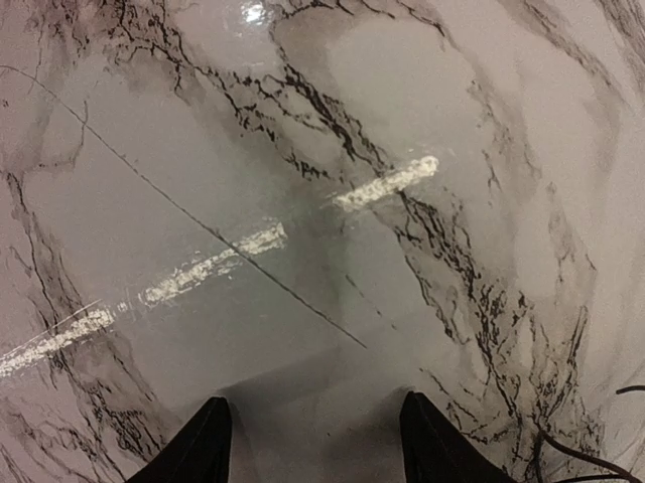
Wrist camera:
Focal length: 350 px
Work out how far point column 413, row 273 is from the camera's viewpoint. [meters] 0.095 meters
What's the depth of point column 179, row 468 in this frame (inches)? 2.3 inches
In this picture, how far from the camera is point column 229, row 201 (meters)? 0.094 meters
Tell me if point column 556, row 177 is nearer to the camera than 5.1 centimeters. nope
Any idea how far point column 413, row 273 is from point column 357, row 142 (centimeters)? 4.0 centimeters
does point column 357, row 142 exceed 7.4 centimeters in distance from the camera yep
